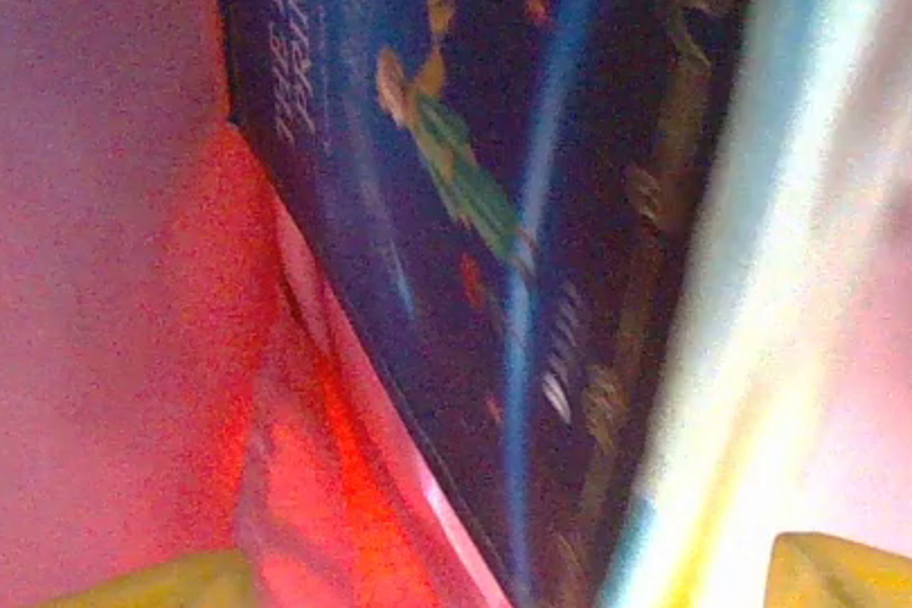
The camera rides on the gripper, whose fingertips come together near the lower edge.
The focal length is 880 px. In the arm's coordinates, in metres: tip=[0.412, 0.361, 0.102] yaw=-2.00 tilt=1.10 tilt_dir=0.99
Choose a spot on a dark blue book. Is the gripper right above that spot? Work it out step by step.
Dark blue book: pixel (487, 149)
Spot straight below the gripper: (697, 515)
Error right in the picture ≈ -0.042 m
Error up in the picture ≈ 0.038 m
Picture right, in the arm's axes = (cos(yaw), sin(yaw)) = (cos(-2.00), sin(-2.00)) = (-0.416, -0.909)
Picture up, in the arm's axes = (-sin(yaw), cos(yaw)) = (0.909, -0.416)
Move = error right × picture right + error up × picture up = -0.042 × (-0.416, -0.909) + 0.038 × (0.909, -0.416) = (0.052, 0.022) m
New position = tip + move = (0.412, 0.361) + (0.052, 0.022) = (0.464, 0.383) m
Distance to move = √(0.052² + 0.022²) = 0.056 m
Lined up (within 0.02 m)? 0.056 ≥ 0.02, so no
